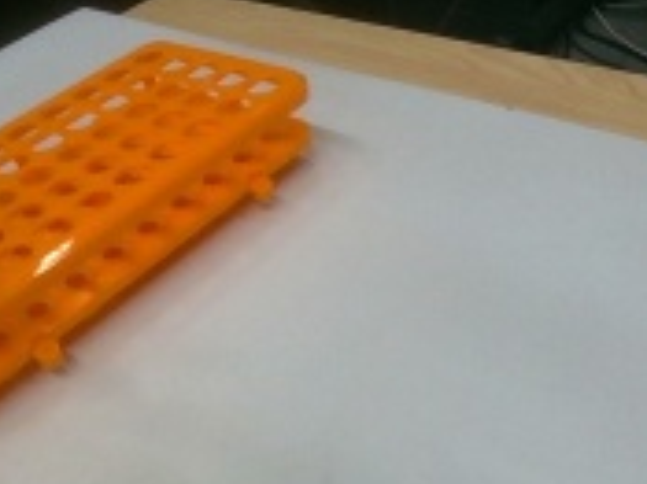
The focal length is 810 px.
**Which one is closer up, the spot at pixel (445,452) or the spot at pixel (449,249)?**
the spot at pixel (445,452)

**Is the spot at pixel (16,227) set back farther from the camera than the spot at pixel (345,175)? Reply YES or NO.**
NO

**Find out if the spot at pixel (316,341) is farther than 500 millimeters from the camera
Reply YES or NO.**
NO

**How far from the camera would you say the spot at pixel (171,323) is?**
around 348 millimeters

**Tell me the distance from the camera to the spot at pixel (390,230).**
around 380 millimeters

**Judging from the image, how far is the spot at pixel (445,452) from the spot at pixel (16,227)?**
around 201 millimeters

